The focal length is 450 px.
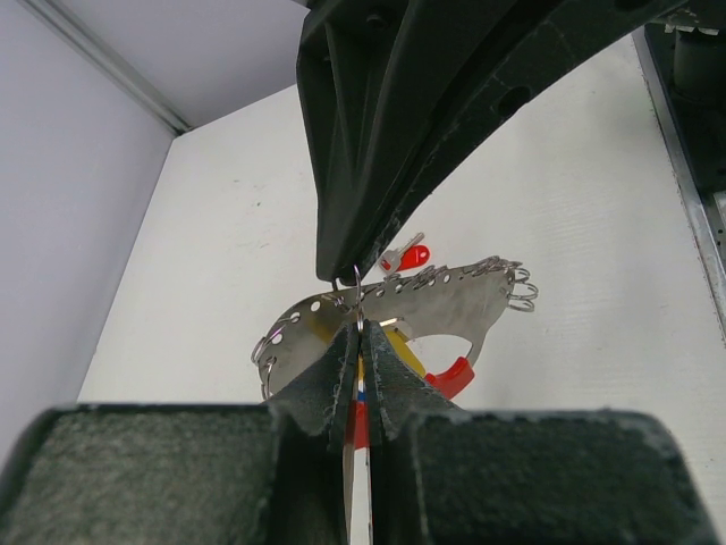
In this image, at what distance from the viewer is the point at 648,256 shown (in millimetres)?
322

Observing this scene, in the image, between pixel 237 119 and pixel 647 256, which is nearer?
pixel 647 256

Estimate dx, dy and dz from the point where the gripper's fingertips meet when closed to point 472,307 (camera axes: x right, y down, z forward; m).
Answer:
(0.051, -0.004, 0.059)

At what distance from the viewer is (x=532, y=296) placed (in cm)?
34.3

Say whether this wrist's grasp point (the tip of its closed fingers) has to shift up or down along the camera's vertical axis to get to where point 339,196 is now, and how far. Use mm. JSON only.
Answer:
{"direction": "up", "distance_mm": 44}

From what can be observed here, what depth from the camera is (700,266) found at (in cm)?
30.3

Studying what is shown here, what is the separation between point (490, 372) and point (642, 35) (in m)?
0.34

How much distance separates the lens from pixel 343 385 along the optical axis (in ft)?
0.30

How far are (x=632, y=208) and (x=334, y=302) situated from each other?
292mm

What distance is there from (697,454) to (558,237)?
175 mm

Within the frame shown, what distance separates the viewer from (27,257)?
0.58 meters

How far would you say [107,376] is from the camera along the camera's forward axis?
22.79 inches

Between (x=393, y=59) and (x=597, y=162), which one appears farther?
(x=597, y=162)

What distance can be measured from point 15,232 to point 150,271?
170 mm

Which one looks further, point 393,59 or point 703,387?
point 703,387

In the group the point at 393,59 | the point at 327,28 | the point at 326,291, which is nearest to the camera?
the point at 393,59

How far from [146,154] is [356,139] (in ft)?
2.51

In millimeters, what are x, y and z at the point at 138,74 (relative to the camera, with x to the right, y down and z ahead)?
(-387, -349, 758)

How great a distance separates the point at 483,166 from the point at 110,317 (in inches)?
21.76

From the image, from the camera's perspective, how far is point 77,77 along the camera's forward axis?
68.9 cm

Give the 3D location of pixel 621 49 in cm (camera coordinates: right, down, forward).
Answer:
(24.2, -21.4, 41.4)

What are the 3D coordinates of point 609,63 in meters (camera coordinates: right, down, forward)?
(0.231, -0.201, 0.413)

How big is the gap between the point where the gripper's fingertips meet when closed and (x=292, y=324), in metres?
0.03

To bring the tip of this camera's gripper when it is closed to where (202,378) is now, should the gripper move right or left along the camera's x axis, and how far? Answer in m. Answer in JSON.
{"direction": "left", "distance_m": 0.179}

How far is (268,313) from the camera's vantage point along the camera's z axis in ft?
1.59

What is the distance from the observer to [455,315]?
20.4cm

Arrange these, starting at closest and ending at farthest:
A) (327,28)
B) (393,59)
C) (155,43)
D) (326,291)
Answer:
(393,59), (327,28), (326,291), (155,43)
